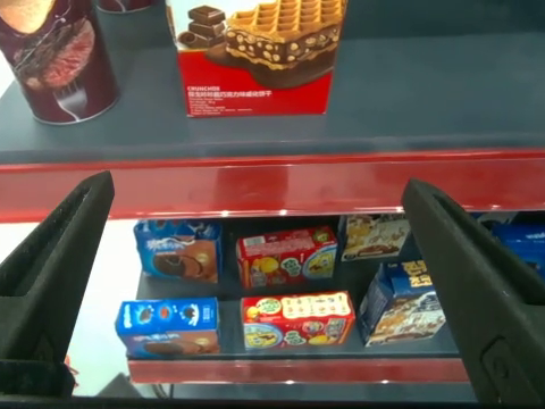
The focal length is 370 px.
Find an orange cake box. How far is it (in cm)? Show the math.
Location: (302, 318)
Opposite edges: (243, 323), (354, 317)
Size in the image = sqrt((354 - 243)^2 + (323 - 317)^2) = 111 px
Actual size ≈ 15.0 cm
Distance = focal length * actual size / size in the image = 370 * 15.0 / 111 = 50.0 cm
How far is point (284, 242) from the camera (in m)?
0.577
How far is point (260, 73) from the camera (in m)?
0.232
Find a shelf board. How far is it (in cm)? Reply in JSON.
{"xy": [461, 97], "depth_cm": 26.0}
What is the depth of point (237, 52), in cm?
22.2
